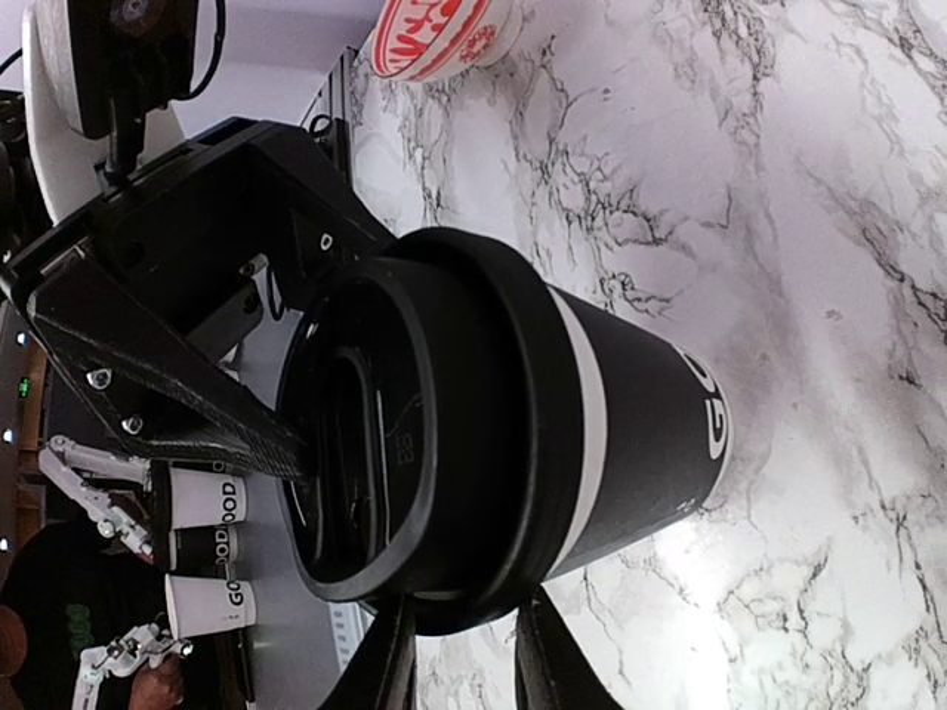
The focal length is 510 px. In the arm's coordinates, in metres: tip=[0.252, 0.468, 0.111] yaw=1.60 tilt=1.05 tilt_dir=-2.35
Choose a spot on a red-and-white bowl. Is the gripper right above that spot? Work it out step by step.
Red-and-white bowl: at (409, 37)
Where the gripper would land: (695, 538)
Offset right in the image ≈ -0.127 m
Offset up in the image ≈ 0.302 m
Image right, in the arm's axes = (cos(yaw), sin(yaw)) = (cos(1.60), sin(1.60)) = (-0.029, 1.000)
Image up, in the arm's axes = (-sin(yaw), cos(yaw)) = (-1.000, -0.029)
Move = offset right × image right + offset up × image up = -0.127 × (-0.029, 1.000) + 0.302 × (-1.000, -0.029) = (-0.298, -0.136) m
New position = tip + move = (0.252, 0.468) + (-0.298, -0.136) = (-0.046, 0.332) m
Length of the move = √((-0.298)² + (-0.136)²) = 0.328 m
Lined up (within 0.02 m)? 0.328 ≥ 0.02, so no
